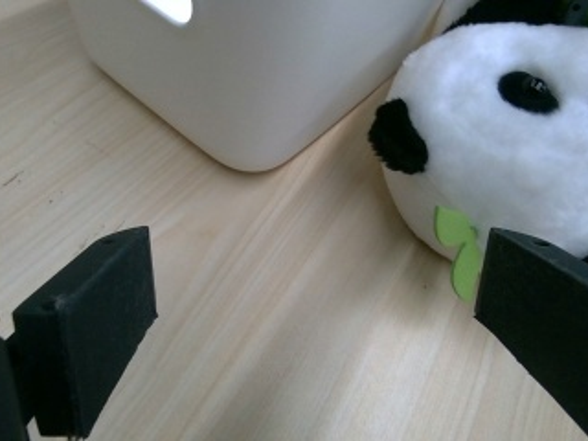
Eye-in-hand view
- please estimate depth for the white bin at pixel 260,63
- Approx. 0.177m
- Next, the distance between the white bin at pixel 260,63 and pixel 520,162.
- Approx. 0.121m
- Which one's nearer, pixel 570,204 or pixel 81,212?
- Pixel 570,204
- Estimate the true distance between pixel 548,67 and pixel 81,212.
- Approx. 0.239m
- What's the camera's distance to pixel 247,407?
- Approx. 0.178m
